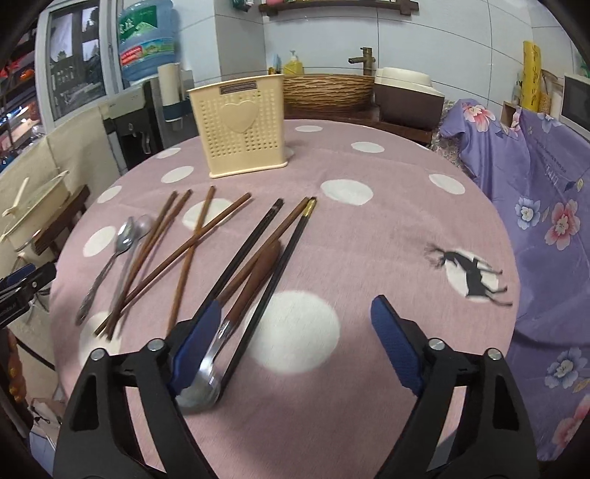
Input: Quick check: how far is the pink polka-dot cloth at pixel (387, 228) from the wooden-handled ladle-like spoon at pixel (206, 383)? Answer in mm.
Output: 222 millimetres
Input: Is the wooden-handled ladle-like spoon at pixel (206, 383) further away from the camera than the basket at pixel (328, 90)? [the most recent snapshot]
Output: no
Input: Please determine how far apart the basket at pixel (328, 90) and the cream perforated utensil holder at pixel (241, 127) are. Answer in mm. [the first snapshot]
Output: 491 millimetres
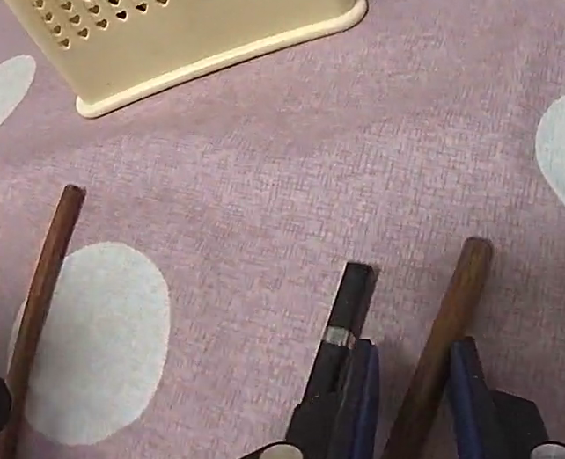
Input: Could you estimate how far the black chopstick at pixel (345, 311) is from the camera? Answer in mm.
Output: 137 millimetres
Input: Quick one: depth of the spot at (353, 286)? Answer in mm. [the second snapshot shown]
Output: 140 millimetres
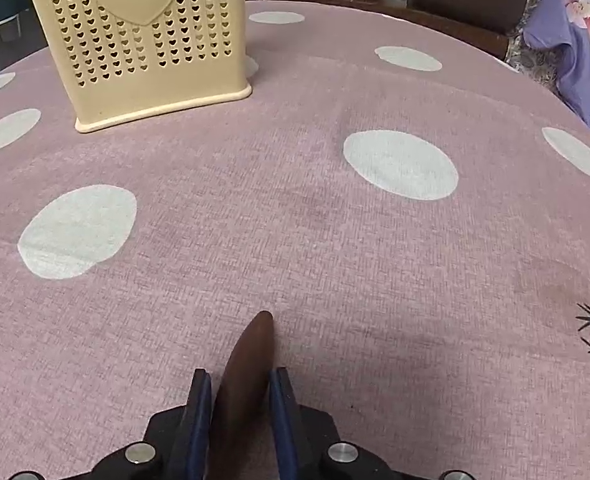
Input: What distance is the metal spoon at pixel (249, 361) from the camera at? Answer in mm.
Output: 121 millimetres
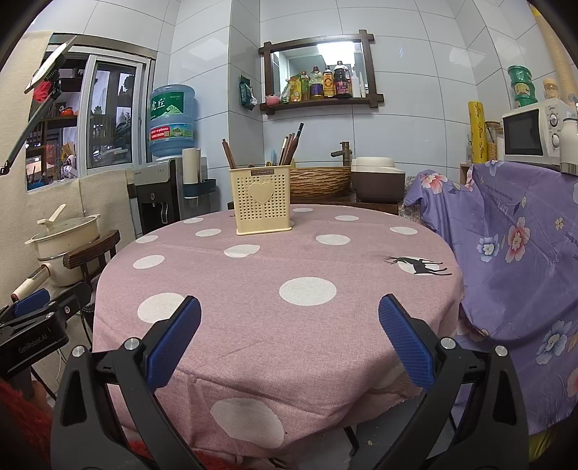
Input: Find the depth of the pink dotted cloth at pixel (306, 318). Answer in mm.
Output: 217 millimetres
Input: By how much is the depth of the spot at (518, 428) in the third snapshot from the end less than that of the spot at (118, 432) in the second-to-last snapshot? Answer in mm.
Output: 25 millimetres
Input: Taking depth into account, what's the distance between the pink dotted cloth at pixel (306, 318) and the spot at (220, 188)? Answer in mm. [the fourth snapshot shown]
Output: 1042 millimetres
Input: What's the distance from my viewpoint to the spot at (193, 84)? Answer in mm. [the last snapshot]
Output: 992 millimetres
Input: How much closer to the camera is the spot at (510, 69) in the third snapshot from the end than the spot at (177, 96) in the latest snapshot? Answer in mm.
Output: 677 millimetres
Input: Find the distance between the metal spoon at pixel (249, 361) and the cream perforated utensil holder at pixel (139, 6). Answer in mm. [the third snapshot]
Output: 212 millimetres
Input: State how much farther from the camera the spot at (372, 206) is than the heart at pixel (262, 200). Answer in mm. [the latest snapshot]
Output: 340 millimetres
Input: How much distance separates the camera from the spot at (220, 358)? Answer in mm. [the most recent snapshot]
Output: 165 millimetres
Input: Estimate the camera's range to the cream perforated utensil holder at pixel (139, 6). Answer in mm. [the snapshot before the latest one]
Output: 190 millimetres
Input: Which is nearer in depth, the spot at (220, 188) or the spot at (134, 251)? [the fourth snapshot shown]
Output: the spot at (134, 251)
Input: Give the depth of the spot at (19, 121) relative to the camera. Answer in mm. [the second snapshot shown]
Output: 246 millimetres
